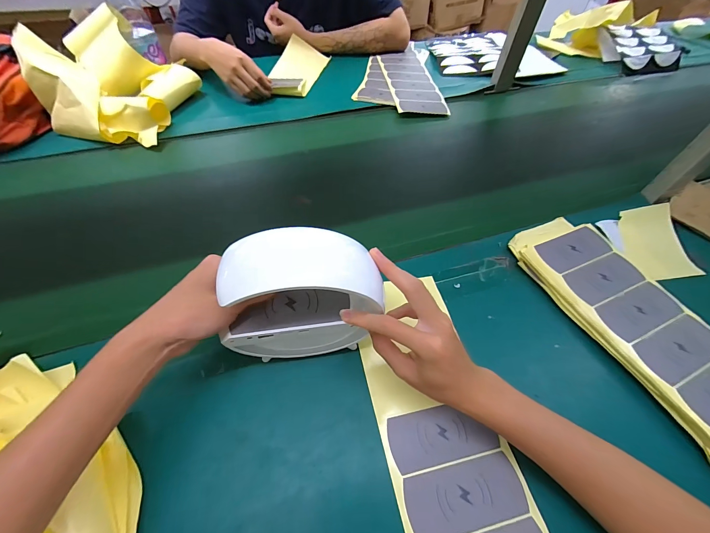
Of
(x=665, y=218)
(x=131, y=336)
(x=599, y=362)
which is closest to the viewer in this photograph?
(x=131, y=336)

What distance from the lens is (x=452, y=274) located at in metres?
0.413

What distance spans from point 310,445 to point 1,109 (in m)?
0.730

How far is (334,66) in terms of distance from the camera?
791mm

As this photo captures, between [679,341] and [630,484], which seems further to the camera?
[679,341]

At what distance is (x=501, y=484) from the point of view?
0.914ft

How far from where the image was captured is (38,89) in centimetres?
52.9

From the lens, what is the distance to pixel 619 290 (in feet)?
1.223

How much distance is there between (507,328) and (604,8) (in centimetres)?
102.0

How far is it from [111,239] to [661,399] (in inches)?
29.56

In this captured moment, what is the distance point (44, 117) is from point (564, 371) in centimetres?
94.1

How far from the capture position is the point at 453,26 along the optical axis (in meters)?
2.260

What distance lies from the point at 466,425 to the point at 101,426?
0.302 meters

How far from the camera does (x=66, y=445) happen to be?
184mm

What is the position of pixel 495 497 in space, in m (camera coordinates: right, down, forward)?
(0.125, 0.206, 0.272)

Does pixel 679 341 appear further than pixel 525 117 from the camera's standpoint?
No

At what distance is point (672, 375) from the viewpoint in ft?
1.036

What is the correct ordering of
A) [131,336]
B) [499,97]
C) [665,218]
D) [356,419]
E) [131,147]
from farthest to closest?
[499,97]
[131,147]
[665,218]
[356,419]
[131,336]

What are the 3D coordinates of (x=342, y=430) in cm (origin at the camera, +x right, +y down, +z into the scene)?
(-1.2, 16.2, 30.2)

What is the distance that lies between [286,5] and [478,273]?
891mm

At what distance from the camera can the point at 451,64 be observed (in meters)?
0.805

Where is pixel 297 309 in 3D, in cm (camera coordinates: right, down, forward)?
(-5.2, 3.9, 27.7)
